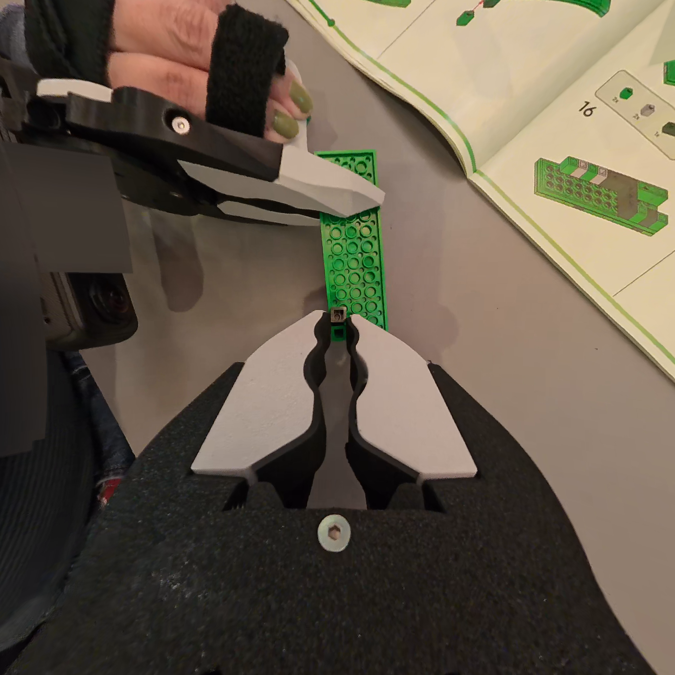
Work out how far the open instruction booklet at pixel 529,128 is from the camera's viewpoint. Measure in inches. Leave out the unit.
6.3
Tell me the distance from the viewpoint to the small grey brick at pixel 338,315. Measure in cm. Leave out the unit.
14.5
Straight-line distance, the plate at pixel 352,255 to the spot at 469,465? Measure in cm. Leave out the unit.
11.4
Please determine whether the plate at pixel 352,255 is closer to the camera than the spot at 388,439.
no
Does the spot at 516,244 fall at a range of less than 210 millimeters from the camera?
yes
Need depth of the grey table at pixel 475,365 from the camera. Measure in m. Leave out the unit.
0.169
